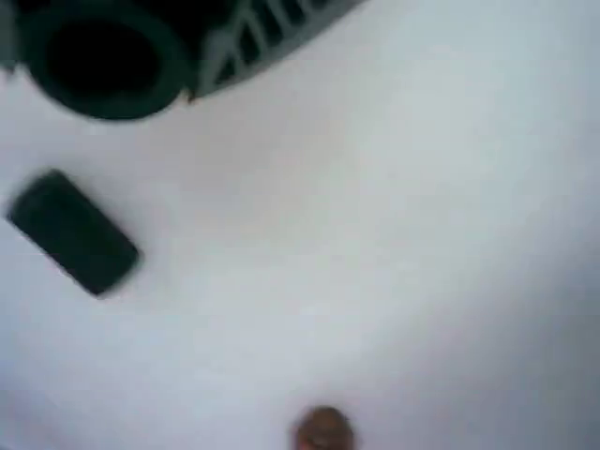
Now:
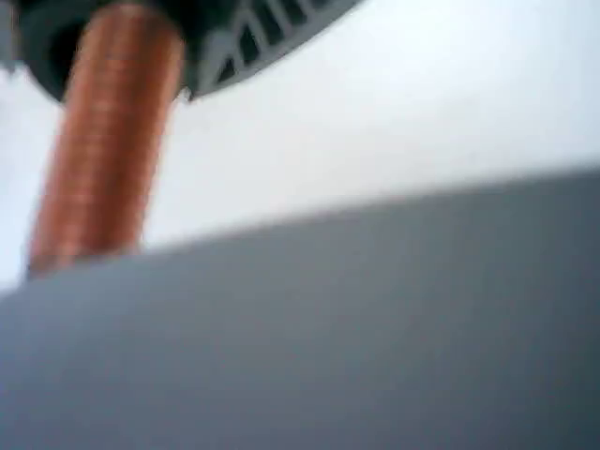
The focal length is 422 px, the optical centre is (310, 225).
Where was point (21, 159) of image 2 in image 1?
out of view
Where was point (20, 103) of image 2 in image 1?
out of view
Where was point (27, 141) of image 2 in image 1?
out of view
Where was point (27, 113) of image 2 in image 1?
out of view
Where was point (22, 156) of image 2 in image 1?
out of view
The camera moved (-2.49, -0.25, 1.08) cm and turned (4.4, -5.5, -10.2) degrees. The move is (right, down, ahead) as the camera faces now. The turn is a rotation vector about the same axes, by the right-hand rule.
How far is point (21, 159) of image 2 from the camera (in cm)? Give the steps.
Match in image 1: out of view, so can't triangulate
Estimated depth ≈ 30.4 cm
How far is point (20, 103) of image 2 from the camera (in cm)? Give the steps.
Match in image 1: out of view, so can't triangulate
Estimated depth ≈ 34.1 cm
